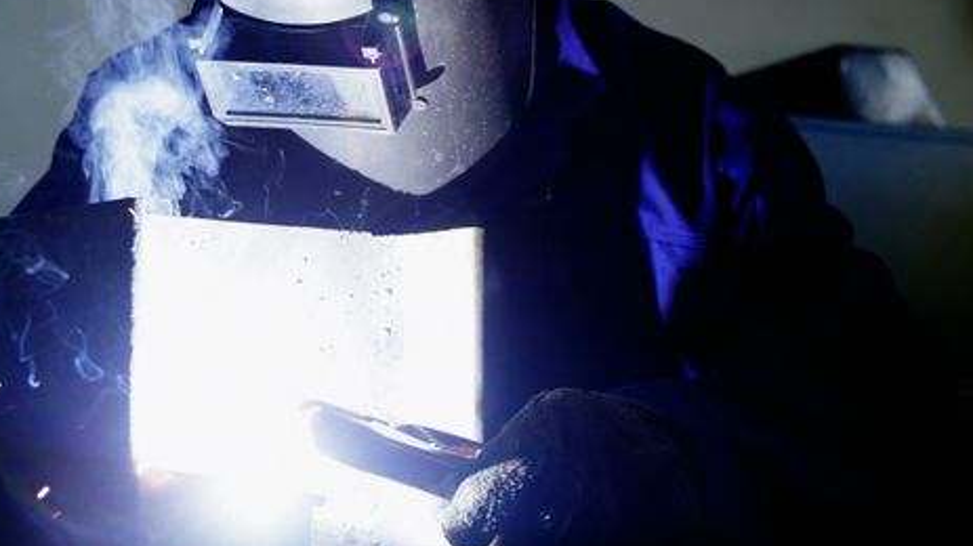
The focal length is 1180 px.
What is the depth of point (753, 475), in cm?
78.4
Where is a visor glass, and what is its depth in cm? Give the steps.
Location: (295, 95)
Opposite edges: (202, 85), (387, 103)
Size in the image = √((387 - 202)² + (103 - 85)²) = 186 px
True size ≈ 11.0 cm
Distance from the camera = focal length × true size / size in the image = 1180 × 11.0 / 186 = 69.8 cm
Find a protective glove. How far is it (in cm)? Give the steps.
Location: (578, 494)
Opposite edges: (444, 509), (696, 481)
Size in the image = √((696 - 444)² + (509 - 481)²) = 254 px
True size ≈ 15.6 cm
Distance from the camera = focal length × true size / size in the image = 1180 × 15.6 / 254 = 72.5 cm
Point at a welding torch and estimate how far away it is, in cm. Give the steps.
Location: (394, 448)
Opposite edges: (307, 421), (475, 469)
Size in the image = √((475 - 307)² + (469 - 421)²) = 175 px
True size ≈ 9.7 cm
Distance from the camera = focal length × true size / size in the image = 1180 × 9.7 / 175 = 65.4 cm
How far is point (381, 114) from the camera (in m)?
0.716
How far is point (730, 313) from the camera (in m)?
0.918
